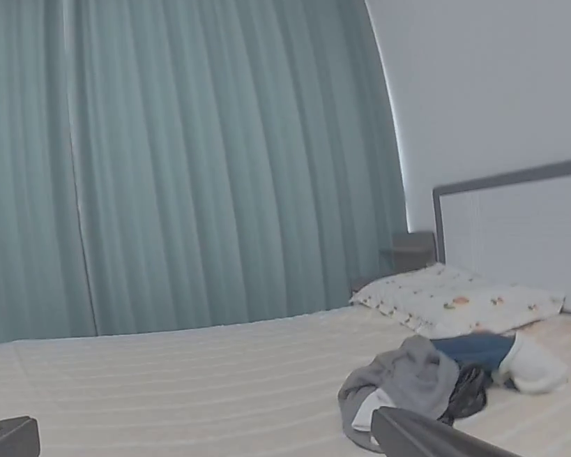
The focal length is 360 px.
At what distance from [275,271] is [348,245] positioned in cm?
41.4

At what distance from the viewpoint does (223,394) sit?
80.1cm

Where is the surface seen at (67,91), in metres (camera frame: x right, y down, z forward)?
(-1.104, -0.739, 1.591)

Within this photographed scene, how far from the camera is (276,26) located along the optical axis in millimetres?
1825

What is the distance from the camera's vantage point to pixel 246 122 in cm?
179.1

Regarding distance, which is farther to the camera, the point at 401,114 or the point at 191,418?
the point at 401,114

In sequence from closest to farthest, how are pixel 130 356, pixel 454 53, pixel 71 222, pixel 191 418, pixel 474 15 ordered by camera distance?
pixel 191 418 < pixel 130 356 < pixel 474 15 < pixel 454 53 < pixel 71 222

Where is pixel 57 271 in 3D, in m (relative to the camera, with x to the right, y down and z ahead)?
(-1.142, 0.216, 1.581)

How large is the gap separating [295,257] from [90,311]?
1.08 meters

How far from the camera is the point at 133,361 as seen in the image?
1.05m

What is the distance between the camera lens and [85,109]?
161.7 cm

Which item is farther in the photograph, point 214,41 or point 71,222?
point 214,41

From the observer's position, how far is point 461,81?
4.506 ft

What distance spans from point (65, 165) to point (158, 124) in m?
0.53

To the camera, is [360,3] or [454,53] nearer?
[454,53]

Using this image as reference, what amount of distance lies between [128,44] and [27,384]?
168.1cm

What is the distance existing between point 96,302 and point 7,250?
0.57 m

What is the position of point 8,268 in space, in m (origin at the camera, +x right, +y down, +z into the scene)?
(-1.428, 0.210, 1.520)

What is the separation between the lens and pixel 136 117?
1678mm

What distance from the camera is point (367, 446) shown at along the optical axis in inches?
21.74

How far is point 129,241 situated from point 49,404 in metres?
1.05

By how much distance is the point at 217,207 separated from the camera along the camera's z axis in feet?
5.78

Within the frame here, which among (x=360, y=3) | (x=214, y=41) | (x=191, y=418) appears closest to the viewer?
(x=191, y=418)
